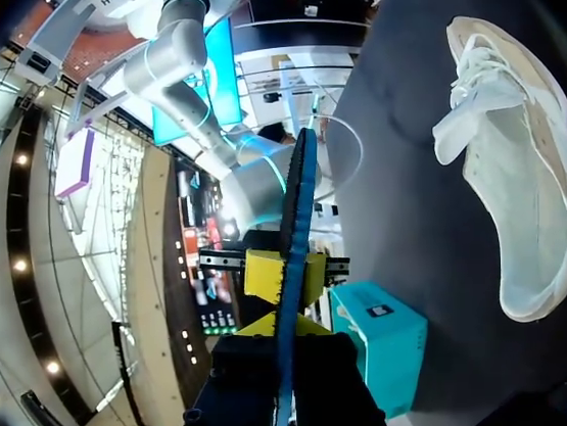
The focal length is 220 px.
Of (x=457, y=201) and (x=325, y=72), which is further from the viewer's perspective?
(x=325, y=72)

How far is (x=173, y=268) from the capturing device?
557.8cm

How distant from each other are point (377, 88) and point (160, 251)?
20.367ft

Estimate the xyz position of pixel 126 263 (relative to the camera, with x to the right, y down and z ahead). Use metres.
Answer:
(-3.977, 1.169, 4.288)

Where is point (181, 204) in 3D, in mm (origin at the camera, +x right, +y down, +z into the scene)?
(-3141, -294, 6145)

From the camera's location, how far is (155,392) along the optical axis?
11.355 feet

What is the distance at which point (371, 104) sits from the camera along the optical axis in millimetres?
463

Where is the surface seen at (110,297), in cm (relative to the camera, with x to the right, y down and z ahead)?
(-413.9, 190.4, 362.1)

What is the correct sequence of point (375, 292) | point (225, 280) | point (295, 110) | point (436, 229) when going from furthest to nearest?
point (225, 280) → point (295, 110) → point (375, 292) → point (436, 229)

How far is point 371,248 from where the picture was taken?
2.073 ft

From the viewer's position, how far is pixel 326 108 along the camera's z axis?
340.4 centimetres

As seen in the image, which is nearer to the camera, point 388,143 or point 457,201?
point 457,201

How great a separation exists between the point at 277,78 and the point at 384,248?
11.761 ft

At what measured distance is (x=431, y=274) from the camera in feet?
1.055

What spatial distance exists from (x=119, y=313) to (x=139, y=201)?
116.68 inches

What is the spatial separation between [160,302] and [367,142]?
6.158m

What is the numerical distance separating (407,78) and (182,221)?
6748 millimetres

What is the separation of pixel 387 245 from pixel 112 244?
5679 millimetres

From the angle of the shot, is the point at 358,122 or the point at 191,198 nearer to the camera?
the point at 358,122

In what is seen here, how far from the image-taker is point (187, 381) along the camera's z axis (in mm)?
4527

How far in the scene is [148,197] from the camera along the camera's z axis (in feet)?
17.058

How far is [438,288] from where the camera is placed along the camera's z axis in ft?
0.973

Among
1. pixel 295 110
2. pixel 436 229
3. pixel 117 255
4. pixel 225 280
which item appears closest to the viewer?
pixel 436 229
